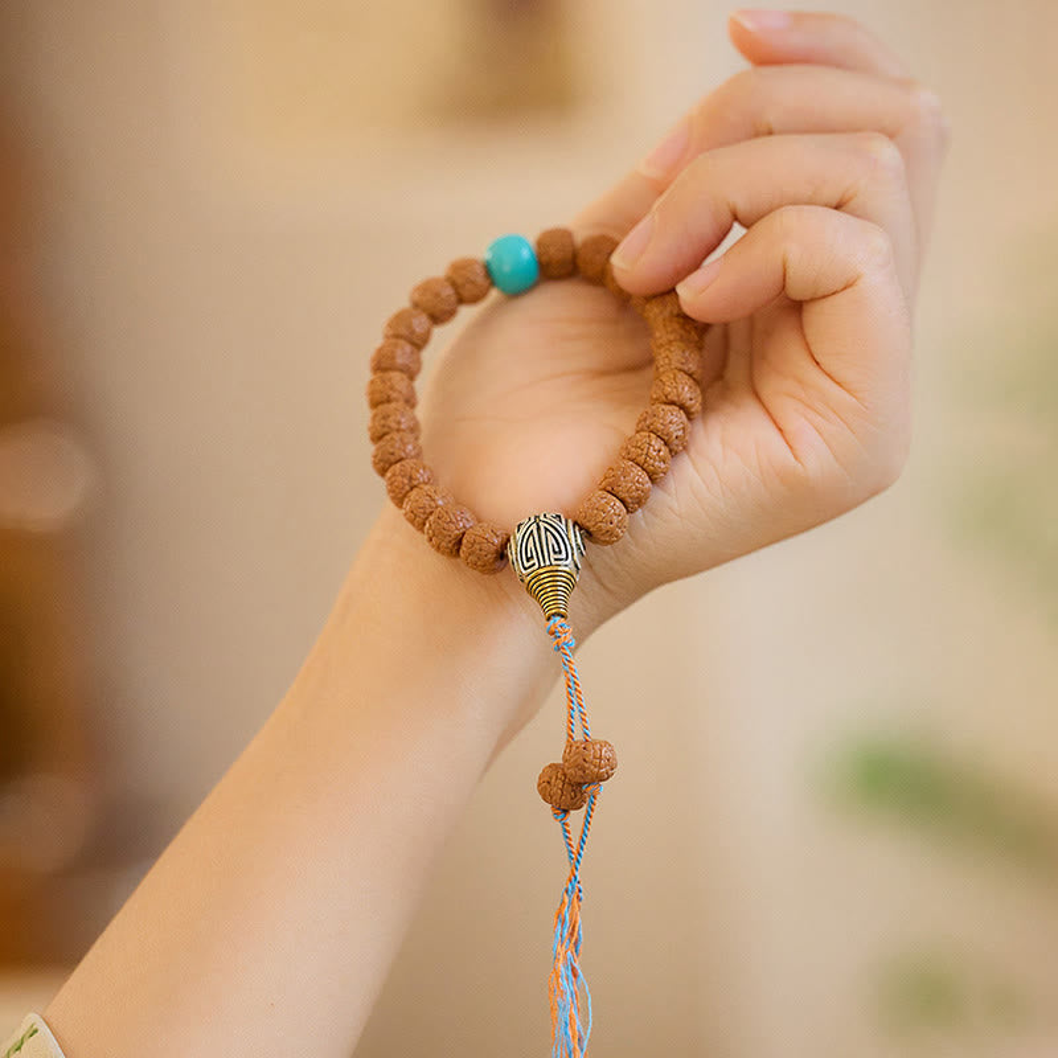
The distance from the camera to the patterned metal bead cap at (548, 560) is 27.9 centimetres.
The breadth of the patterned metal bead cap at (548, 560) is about 1.4 centimetres.
